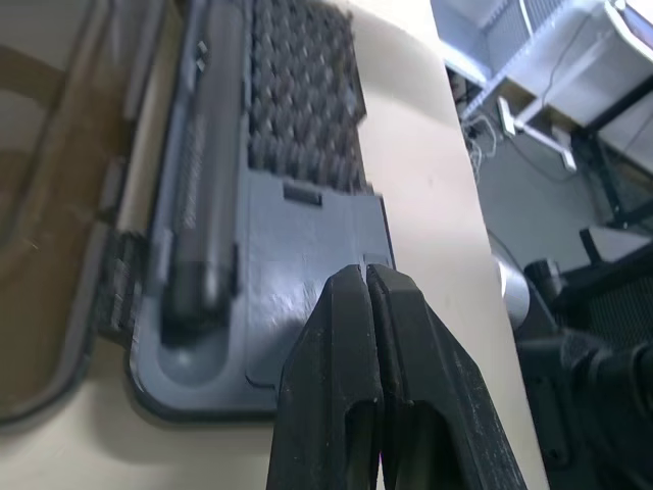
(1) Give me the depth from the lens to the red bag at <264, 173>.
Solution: Not in view
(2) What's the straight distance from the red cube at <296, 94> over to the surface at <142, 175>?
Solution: Not visible
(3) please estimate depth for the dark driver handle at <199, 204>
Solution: Around 10.6cm
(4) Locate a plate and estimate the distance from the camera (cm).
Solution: Can't see any plate
